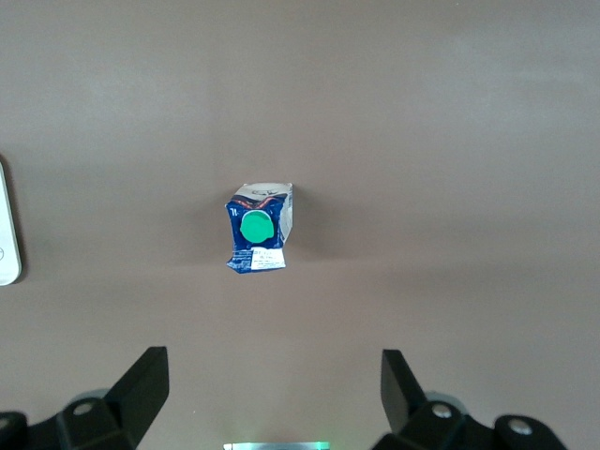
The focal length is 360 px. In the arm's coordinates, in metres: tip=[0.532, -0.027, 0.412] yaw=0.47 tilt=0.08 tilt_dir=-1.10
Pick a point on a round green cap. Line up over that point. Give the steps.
Round green cap: at (257, 229)
Spot straight below the gripper: (291, 220)
Offset right in the image ≈ -0.033 m
Offset up in the image ≈ 0.015 m, after correcting for the viewing angle (in raw pixels, the point is below the landing spot)
Image right, in the arm's axes = (cos(yaw), sin(yaw)) = (cos(0.47), sin(0.47)) = (0.892, 0.453)
Image up, in the arm's axes = (-sin(yaw), cos(yaw)) = (-0.453, 0.892)
Move = offset right * image right + offset up * image up = -0.033 * (0.892, 0.453) + 0.015 * (-0.453, 0.892) = (-0.036, -0.002) m
Target = tip + move = (0.532, -0.027) + (-0.036, -0.002) = (0.496, -0.029) m
Length of the move = sqrt((-0.036)^2 + (-0.002)^2) = 0.036 m
Lined up before the move (within 0.02 m)? 0.036 >= 0.02, so no
